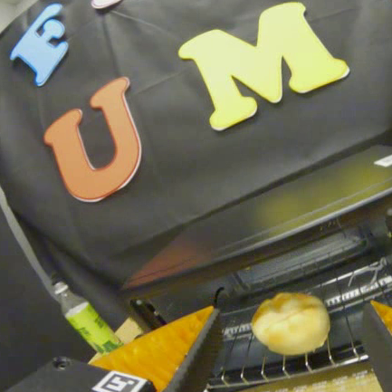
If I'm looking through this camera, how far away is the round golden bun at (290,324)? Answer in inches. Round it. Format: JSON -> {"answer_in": 8}
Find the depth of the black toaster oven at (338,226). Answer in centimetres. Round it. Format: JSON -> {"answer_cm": 18}
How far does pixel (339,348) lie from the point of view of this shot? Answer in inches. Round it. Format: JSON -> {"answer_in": 8}
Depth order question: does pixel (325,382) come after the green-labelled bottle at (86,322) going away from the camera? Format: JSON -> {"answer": false}
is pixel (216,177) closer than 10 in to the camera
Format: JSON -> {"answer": false}
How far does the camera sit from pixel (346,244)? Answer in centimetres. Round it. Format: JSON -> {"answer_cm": 38}
